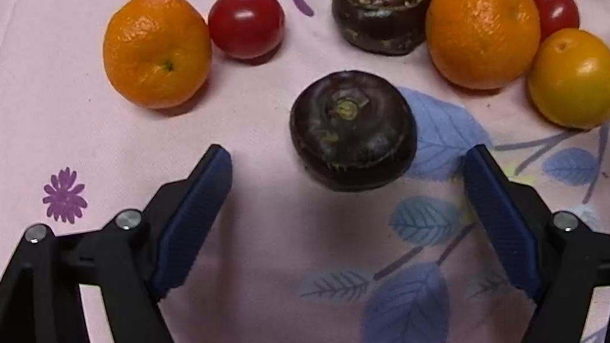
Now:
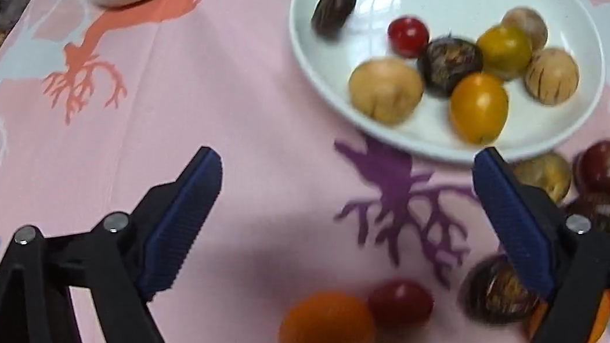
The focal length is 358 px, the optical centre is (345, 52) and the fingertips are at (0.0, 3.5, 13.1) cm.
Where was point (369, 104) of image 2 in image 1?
out of view
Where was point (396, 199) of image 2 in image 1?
out of view
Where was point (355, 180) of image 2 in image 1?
out of view
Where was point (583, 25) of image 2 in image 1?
out of view
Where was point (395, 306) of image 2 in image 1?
[238, 21]
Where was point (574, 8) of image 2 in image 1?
out of view
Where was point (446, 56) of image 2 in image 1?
out of view
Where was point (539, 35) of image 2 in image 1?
out of view
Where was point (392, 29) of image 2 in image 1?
out of view
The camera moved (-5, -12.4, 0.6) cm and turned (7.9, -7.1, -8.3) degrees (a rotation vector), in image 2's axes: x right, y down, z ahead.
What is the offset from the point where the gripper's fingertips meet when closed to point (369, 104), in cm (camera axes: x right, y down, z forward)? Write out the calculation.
Same point in image 1: out of view, so can't triangulate
Estimated depth ≈ 20.4 cm
Right of the camera = (x - centre x) · depth / focal length = (369 - 345) · 20.4 / 358 = 1.4 cm
Down from the camera = (y - centre y) · depth / focal length = (104 - 52) · 20.4 / 358 = 3.0 cm
From the fingertips = (right, down, depth) - fingertips = (1.4, 3.0, 20.4) - (0.0, 3.5, 13.1) = (1.4, -0.5, 7.3) cm
Between the fingers? no
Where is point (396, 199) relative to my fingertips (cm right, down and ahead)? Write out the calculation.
Same point in image 1: out of view, so can't triangulate
Estimated depth ≈ 19.1 cm
Right of the camera ≈ 2.9 cm
Down from the camera ≈ 8.4 cm
From the fingertips = (right, down, depth) - fingertips = (2.9, 8.4, 19.1) - (0.0, 3.5, 13.1) = (2.9, 4.9, 6.0) cm
Between the fingers? no
